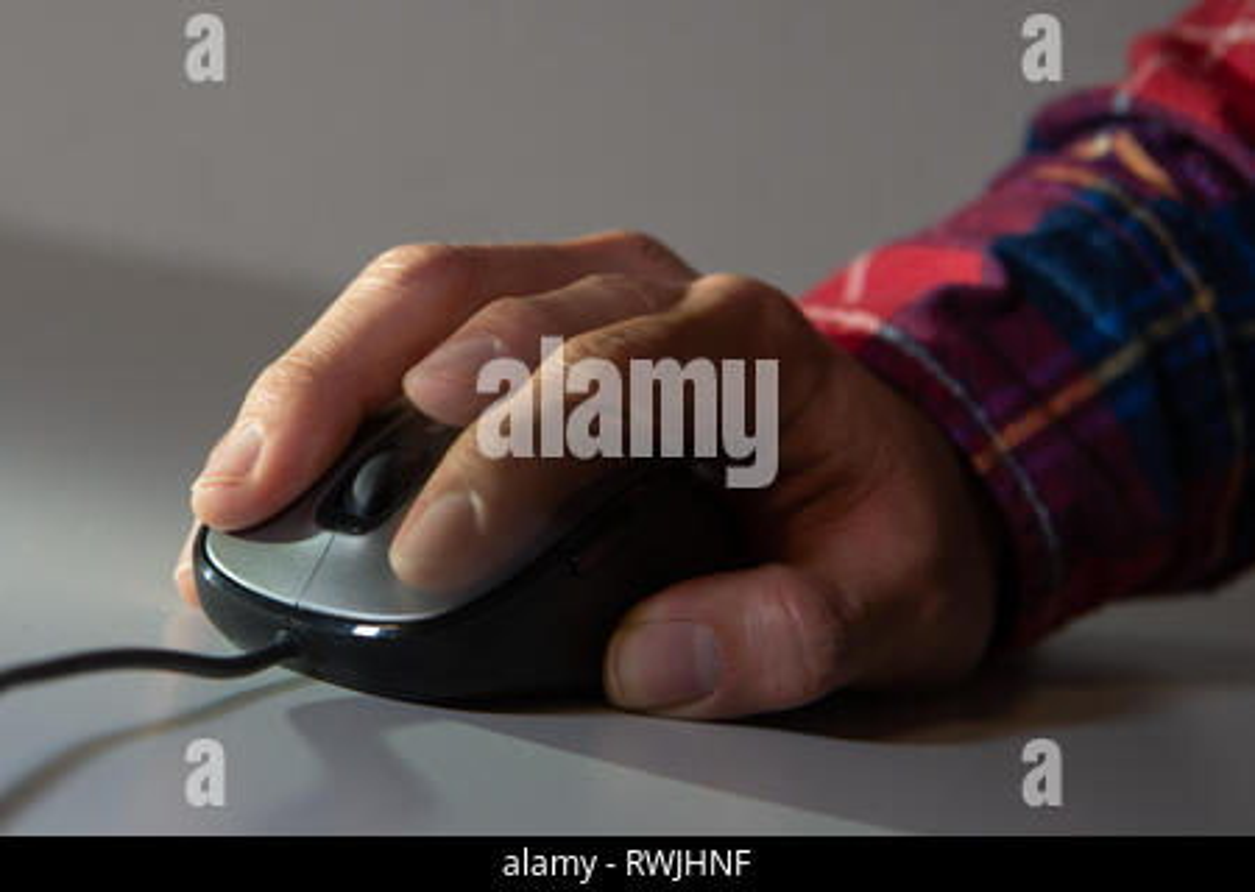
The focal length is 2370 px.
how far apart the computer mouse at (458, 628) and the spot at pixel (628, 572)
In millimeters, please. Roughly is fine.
35 millimeters
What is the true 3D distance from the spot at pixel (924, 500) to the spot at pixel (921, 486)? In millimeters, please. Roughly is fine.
3 millimeters
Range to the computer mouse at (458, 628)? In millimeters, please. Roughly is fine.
382 millimeters
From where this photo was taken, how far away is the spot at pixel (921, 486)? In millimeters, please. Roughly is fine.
440 millimeters
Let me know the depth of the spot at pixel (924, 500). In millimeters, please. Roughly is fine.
439 millimeters
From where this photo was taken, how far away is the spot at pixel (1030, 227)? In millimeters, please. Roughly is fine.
502 millimeters
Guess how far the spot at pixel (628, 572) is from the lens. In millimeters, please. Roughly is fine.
402 millimeters
